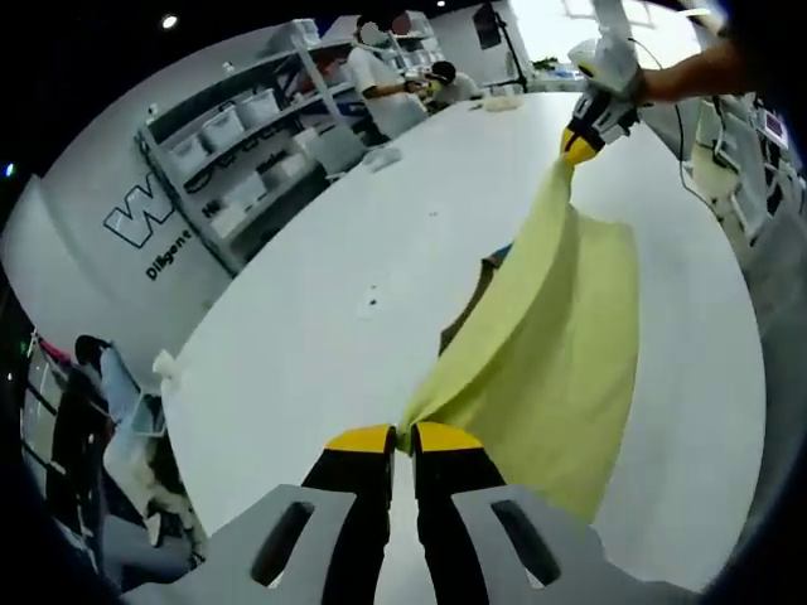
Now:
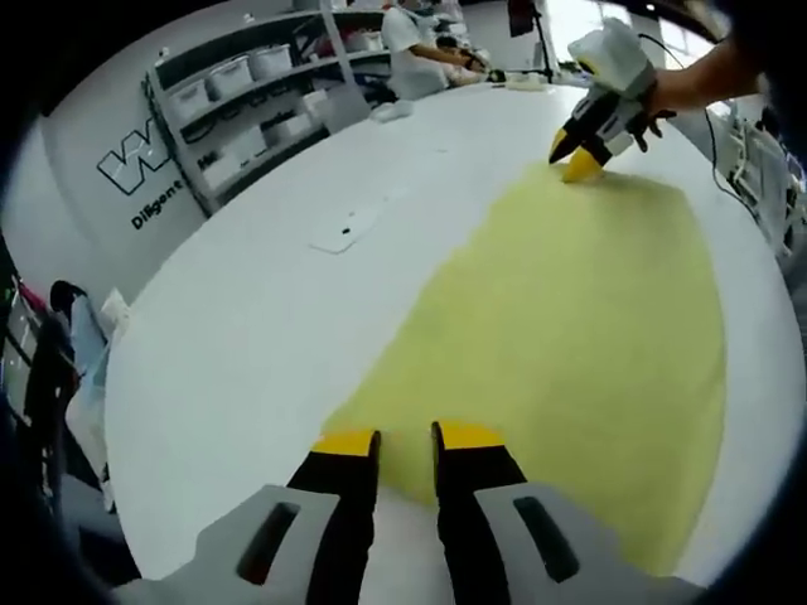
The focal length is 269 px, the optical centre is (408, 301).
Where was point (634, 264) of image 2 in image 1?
[571, 308]
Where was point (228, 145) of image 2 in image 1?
[230, 192]
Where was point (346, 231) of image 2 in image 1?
[372, 302]
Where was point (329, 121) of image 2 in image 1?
[322, 156]
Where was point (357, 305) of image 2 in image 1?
[391, 359]
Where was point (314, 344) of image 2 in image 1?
[368, 387]
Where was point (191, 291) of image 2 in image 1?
[246, 351]
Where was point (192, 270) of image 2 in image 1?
[239, 331]
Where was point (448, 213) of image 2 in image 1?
[442, 282]
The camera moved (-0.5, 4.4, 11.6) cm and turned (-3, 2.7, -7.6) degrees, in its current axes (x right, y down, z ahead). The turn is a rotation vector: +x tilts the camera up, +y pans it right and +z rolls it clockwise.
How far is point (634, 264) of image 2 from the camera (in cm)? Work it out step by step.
Match in image 1: (571, 308)
Lens distortion: too large to triangulate
Depth ≈ 14.4 cm
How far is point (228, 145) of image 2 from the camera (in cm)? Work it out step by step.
Match in image 1: (230, 192)
Lens distortion: too large to triangulate
Depth ≈ 139.4 cm
